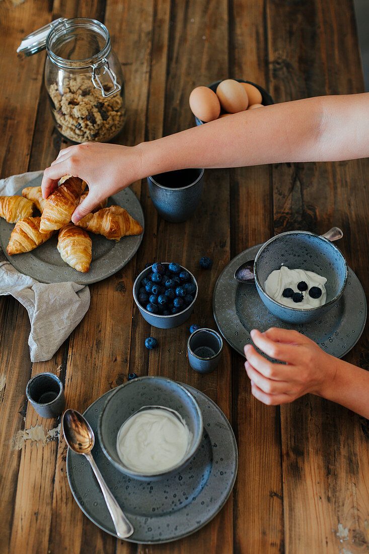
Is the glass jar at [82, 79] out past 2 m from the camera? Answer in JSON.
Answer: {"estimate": false}
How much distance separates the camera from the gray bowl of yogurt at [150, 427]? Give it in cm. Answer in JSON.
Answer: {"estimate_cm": 74.7}
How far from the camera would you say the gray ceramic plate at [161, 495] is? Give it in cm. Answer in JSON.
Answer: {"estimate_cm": 73.6}
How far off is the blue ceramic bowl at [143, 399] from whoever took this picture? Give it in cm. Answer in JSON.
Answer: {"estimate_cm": 75.8}
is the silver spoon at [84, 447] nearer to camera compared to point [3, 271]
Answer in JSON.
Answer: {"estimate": true}
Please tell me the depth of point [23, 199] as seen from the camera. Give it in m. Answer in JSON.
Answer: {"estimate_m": 0.940}
